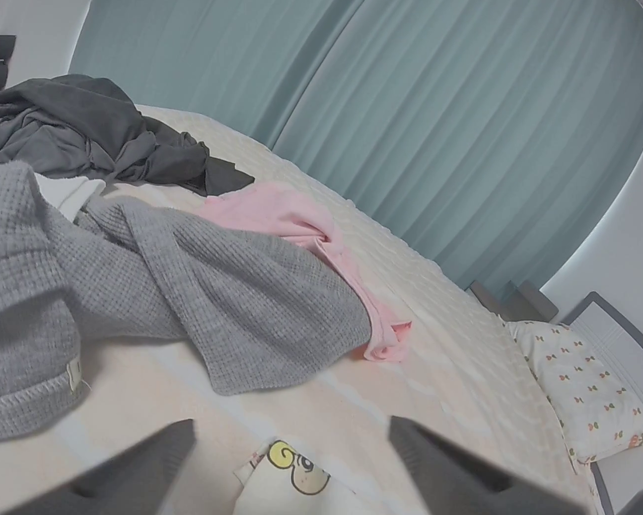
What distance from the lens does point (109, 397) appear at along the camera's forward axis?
101mm

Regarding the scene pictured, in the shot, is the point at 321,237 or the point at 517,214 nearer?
the point at 321,237

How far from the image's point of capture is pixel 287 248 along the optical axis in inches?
7.69

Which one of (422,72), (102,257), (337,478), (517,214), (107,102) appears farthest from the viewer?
(517,214)

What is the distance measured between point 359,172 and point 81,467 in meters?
1.263

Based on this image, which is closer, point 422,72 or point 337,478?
point 337,478

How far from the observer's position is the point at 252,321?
0.501 feet

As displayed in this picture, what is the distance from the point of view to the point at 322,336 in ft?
0.562

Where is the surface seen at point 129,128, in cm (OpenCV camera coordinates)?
(-23.3, -17.2, 25.5)

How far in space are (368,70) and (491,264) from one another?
46.58 inches

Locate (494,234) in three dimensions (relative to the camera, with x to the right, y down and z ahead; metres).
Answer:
(0.896, -0.136, 1.217)

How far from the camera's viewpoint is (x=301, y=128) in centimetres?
114.2

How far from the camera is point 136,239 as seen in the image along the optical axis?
127 mm

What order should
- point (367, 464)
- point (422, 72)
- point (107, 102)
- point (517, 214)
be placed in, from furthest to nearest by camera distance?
point (517, 214), point (422, 72), point (107, 102), point (367, 464)

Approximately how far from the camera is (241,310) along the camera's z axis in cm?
15.0

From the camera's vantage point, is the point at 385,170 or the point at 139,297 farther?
the point at 385,170

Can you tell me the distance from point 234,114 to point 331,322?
4.222 feet

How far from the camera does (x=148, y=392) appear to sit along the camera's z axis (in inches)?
4.64

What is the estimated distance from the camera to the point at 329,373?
215 mm

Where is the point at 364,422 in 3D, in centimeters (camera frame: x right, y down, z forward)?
(3.9, 13.6, 18.7)

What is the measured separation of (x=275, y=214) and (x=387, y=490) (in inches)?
9.93

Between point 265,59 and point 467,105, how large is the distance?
3.044 ft

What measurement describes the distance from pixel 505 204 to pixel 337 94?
95.3cm
